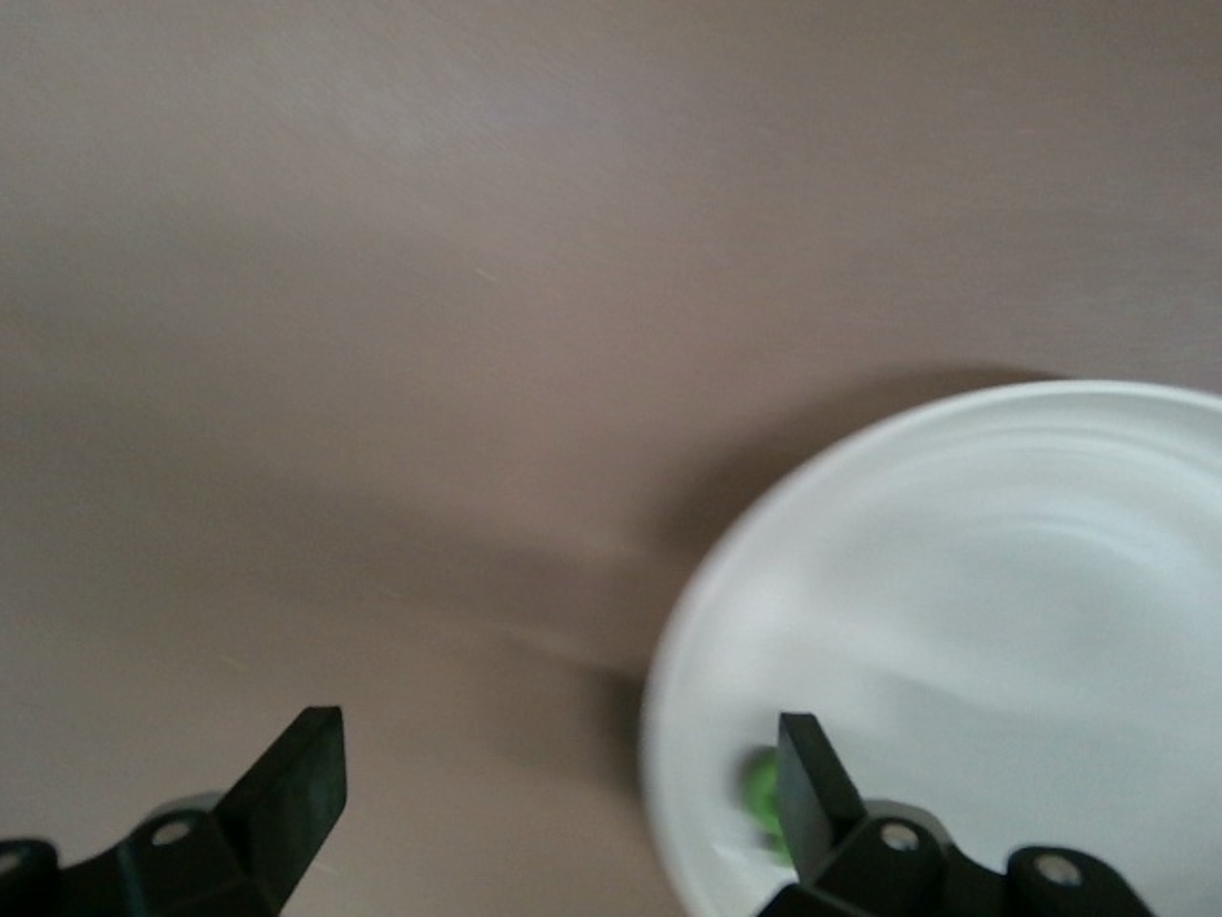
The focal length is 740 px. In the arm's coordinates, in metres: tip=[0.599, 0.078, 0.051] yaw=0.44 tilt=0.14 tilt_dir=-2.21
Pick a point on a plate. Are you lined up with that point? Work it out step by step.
Plate: pixel (982, 583)
Where the gripper would land: (601, 629)
Error right in the image ≈ 0.104 m
Error up in the image ≈ 0.019 m
Image right, in the arm's axes = (cos(yaw), sin(yaw)) = (cos(0.44), sin(0.44)) = (0.905, 0.426)
Image up, in the arm's axes = (-sin(yaw), cos(yaw)) = (-0.426, 0.905)
Move = error right × image right + error up × image up = 0.104 × (0.905, 0.426) + 0.019 × (-0.426, 0.905) = (0.086, 0.061) m
Goal = tip + move = (0.599, 0.078) + (0.086, 0.061) = (0.685, 0.139) m
Distance to move = √(0.086² + 0.061²) = 0.105 m
Lined up (within 0.02 m)? 0.105 ≥ 0.02, so no
